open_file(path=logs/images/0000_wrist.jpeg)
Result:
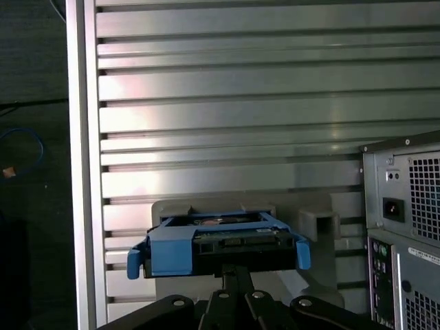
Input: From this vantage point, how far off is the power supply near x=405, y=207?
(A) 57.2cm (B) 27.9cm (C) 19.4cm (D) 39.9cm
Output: (B) 27.9cm
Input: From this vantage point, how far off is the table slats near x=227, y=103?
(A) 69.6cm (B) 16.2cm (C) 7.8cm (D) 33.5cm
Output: (D) 33.5cm
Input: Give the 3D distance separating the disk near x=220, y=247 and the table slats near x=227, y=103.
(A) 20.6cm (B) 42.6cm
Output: (A) 20.6cm
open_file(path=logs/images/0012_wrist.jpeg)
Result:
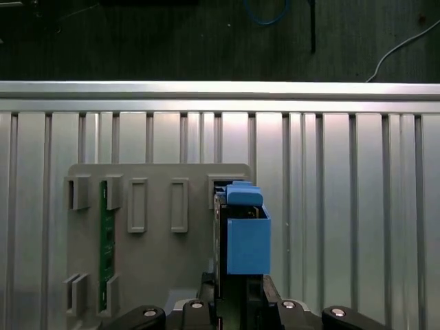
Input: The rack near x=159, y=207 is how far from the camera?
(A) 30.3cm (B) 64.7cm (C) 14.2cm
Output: (A) 30.3cm
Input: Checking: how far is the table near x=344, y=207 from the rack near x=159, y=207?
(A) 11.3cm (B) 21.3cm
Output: (B) 21.3cm
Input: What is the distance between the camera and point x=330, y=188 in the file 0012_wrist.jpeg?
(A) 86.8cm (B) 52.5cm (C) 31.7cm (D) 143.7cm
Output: (C) 31.7cm
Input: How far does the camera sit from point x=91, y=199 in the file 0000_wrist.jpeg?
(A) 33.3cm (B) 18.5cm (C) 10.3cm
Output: (A) 33.3cm
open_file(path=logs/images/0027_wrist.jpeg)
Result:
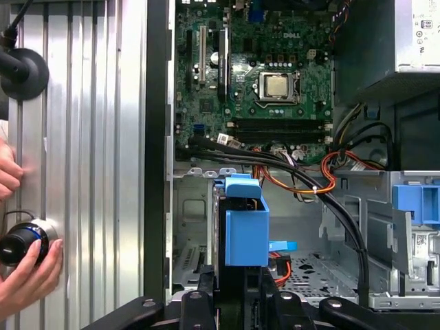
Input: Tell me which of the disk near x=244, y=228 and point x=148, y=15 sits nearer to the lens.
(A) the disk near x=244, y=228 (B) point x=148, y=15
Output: (A) the disk near x=244, y=228
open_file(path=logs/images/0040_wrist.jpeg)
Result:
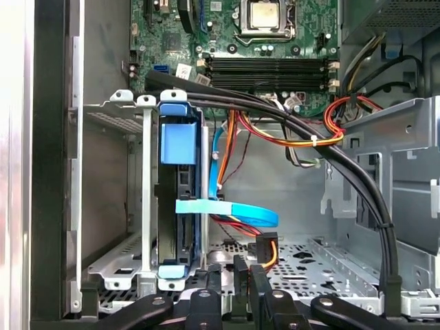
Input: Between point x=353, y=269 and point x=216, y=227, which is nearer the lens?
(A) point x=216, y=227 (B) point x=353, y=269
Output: (B) point x=353, y=269
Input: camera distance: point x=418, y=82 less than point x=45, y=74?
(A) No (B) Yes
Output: (A) No
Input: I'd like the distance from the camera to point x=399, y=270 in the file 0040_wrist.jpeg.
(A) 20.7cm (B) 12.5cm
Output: (A) 20.7cm
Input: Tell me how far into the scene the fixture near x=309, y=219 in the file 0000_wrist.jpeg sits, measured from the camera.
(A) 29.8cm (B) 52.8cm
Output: (A) 29.8cm
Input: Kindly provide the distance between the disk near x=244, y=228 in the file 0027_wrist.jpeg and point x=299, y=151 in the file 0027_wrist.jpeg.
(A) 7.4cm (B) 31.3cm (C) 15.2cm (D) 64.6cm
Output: (B) 31.3cm
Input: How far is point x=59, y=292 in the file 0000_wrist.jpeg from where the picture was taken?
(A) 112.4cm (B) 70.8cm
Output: (A) 112.4cm
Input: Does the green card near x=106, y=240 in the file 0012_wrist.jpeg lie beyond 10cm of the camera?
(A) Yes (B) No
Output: (A) Yes
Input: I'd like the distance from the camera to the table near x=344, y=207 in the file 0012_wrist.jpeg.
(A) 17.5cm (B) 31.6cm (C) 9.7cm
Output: (B) 31.6cm
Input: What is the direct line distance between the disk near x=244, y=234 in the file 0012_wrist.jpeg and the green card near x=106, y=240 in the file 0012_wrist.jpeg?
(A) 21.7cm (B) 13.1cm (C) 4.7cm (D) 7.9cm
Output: (A) 21.7cm
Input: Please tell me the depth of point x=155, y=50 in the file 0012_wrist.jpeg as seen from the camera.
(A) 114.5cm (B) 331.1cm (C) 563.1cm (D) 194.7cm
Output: (A) 114.5cm
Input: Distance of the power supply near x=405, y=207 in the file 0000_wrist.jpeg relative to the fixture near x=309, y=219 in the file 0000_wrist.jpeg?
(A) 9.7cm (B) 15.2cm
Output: (A) 9.7cm
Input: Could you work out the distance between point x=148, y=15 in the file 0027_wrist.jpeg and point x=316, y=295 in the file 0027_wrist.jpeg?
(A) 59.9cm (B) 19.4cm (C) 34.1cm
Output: (C) 34.1cm
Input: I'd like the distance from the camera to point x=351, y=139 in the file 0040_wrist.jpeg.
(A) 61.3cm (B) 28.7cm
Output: (B) 28.7cm
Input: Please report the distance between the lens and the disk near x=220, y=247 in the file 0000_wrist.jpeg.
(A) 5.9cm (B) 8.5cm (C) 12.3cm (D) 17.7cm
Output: (D) 17.7cm
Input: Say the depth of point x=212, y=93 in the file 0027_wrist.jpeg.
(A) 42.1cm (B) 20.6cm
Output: (A) 42.1cm
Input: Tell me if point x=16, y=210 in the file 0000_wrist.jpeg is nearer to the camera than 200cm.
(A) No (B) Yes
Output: (B) Yes
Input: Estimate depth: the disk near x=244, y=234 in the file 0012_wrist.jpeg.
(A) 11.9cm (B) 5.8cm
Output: (A) 11.9cm
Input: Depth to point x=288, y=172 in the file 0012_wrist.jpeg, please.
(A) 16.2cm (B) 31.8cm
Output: (B) 31.8cm
